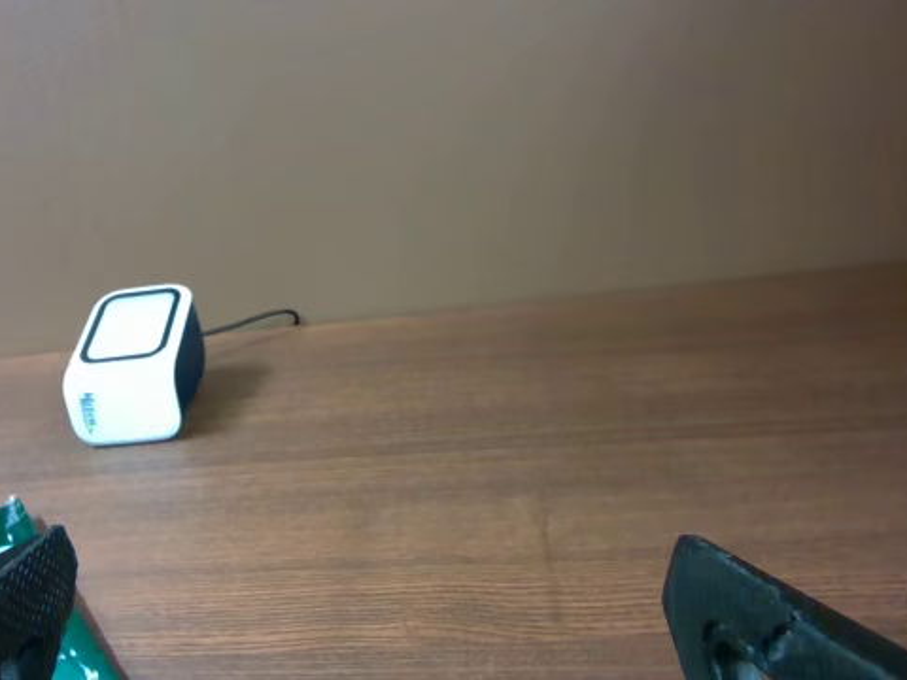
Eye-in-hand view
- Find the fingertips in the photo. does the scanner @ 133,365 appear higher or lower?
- Higher
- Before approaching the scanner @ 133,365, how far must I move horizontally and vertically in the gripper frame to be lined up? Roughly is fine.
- Left 0.18 metres / down 0.14 metres
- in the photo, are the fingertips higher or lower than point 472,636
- Higher
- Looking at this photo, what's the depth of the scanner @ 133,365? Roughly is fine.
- Approx. 0.46 metres
